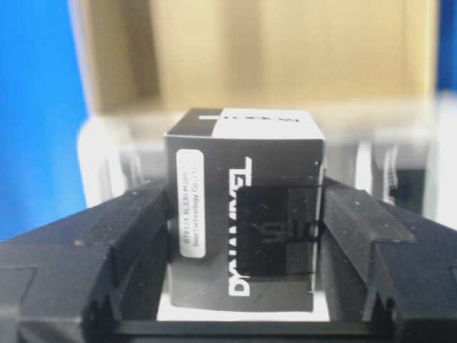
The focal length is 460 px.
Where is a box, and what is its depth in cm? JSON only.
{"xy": [243, 191], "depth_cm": 13.3}
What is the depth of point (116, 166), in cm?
34.5
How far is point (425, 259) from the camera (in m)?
0.09
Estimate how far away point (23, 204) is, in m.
0.43
